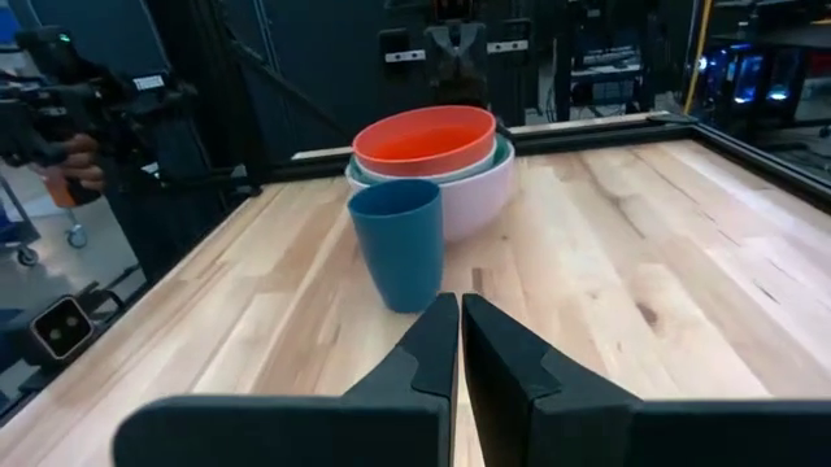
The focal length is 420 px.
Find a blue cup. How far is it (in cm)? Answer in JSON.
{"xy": [399, 245], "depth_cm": 32.8}
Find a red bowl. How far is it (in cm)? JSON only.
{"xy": [425, 142], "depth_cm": 50.3}
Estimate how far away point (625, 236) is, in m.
0.437
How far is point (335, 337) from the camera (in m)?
0.358
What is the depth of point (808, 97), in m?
3.572
